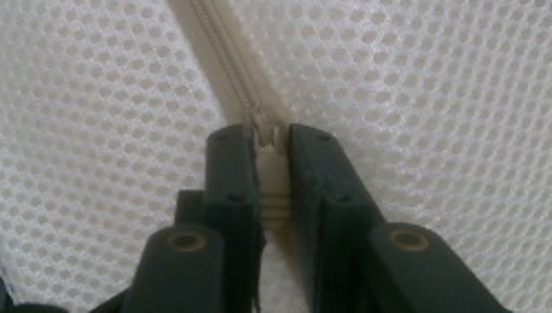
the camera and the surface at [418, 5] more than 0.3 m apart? no
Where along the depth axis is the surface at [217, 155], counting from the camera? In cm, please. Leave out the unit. 8.7
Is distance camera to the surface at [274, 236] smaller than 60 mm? no
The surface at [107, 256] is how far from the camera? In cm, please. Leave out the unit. 10.4
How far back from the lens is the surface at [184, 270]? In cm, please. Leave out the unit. 6.3
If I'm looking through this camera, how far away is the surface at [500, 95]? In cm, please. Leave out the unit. 12.2
